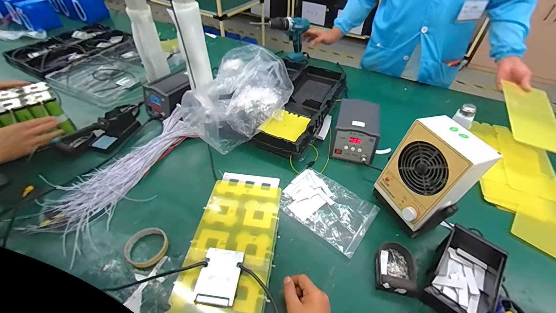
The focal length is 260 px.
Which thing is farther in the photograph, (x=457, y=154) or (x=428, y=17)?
(x=428, y=17)

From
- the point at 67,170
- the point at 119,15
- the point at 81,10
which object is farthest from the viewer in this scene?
the point at 119,15

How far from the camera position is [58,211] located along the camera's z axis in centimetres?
61.8

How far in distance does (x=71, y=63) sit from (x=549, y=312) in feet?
5.410

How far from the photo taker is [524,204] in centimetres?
64.5

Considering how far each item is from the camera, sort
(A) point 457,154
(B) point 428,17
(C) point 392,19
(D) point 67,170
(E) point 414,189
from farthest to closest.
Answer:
(C) point 392,19 > (B) point 428,17 > (D) point 67,170 > (E) point 414,189 > (A) point 457,154

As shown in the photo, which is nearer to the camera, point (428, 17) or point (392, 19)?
point (428, 17)

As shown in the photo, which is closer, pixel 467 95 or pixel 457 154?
pixel 457 154

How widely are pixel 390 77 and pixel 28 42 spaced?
1662 mm

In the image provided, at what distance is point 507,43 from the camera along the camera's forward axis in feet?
2.708

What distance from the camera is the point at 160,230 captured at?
591 millimetres

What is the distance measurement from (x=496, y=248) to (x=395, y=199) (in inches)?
8.12

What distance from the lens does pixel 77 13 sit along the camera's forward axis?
144.5cm

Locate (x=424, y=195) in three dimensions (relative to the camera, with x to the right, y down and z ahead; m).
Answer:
(0.307, 0.083, 0.537)

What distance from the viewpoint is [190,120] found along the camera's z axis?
32.78 inches

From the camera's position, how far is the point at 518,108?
29.38 inches

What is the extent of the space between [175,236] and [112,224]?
6.27 inches

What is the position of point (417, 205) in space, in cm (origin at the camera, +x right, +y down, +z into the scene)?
(30.1, 10.7, 55.1)

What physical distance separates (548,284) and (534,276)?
27mm

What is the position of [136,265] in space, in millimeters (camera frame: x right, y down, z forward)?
(-288, 222, 537)

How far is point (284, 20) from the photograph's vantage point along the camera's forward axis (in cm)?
102.1

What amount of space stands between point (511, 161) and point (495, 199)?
0.569 ft

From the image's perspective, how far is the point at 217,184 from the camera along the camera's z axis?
539 mm
